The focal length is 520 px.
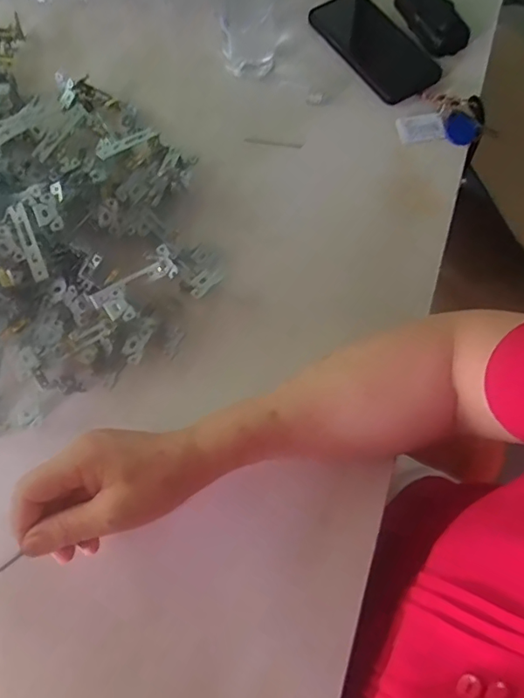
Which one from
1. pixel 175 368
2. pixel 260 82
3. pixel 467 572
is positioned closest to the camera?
pixel 467 572

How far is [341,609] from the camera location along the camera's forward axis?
16.08 inches

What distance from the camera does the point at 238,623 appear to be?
40.9cm

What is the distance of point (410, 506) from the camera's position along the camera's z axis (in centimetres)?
49.3

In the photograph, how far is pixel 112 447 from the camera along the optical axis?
35.1 cm

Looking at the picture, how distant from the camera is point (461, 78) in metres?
0.653

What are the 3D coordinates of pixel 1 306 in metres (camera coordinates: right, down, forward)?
(-0.226, -0.037, 0.447)

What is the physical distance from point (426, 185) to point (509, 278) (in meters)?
0.420

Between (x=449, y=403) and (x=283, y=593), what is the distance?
0.664ft

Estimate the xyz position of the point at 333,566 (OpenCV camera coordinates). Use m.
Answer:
(0.058, 0.178, 0.420)

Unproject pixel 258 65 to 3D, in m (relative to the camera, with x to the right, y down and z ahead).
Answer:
(-0.005, -0.330, 0.599)

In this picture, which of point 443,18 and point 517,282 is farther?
point 517,282

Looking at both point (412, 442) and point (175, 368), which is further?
point (175, 368)

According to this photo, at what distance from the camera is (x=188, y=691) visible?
381 mm

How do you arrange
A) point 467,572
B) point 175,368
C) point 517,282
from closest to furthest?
point 467,572, point 175,368, point 517,282

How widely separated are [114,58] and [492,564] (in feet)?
2.129

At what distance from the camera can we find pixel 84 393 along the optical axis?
0.452 metres

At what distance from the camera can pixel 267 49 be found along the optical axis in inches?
22.88

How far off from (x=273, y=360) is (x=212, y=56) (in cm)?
37.1

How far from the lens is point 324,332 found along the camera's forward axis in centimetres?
50.0

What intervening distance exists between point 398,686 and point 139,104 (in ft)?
2.145

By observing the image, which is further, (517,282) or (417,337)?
(517,282)

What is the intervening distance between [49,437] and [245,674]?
245 millimetres
